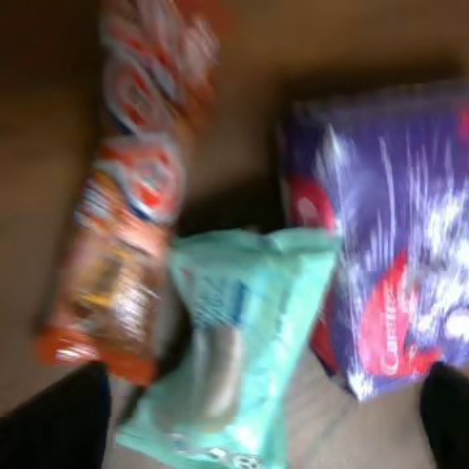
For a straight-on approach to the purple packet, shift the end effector 0.061 m to the right and 0.023 m up.
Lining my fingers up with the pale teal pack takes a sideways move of 0.004 m to the left.
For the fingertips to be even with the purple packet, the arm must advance 0.095 m.
